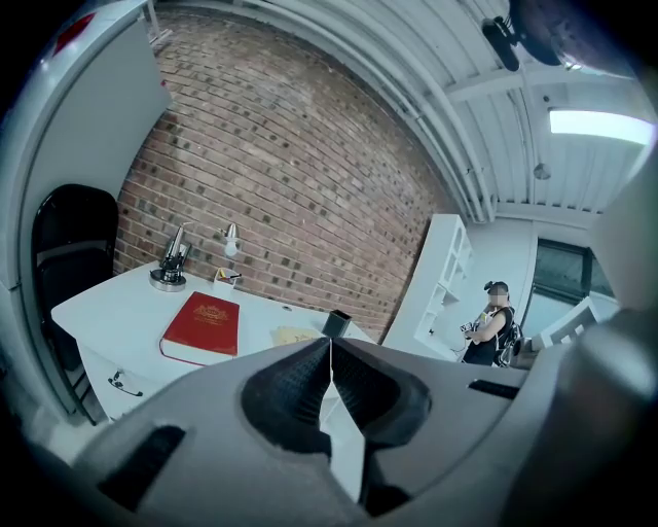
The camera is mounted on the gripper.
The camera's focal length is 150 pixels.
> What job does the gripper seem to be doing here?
Handling items on a desk
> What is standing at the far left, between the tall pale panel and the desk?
A black chair
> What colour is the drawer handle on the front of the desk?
The drawer handle is black.
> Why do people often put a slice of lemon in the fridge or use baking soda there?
They do it to help reduce unpleasant smells.
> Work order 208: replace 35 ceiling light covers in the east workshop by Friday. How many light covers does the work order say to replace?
35 light covers
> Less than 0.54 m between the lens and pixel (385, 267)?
no
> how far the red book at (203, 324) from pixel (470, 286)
roughly 2.46 m
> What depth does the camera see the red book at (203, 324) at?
roughly 0.31 m
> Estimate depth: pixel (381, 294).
roughly 1.26 m
